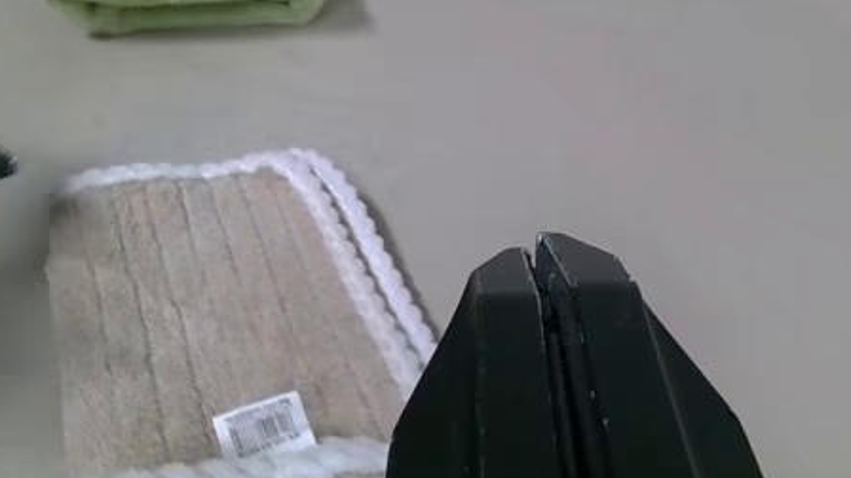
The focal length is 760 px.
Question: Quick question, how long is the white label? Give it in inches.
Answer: about 1.0 inches

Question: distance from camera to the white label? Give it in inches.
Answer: about 8.4 inches

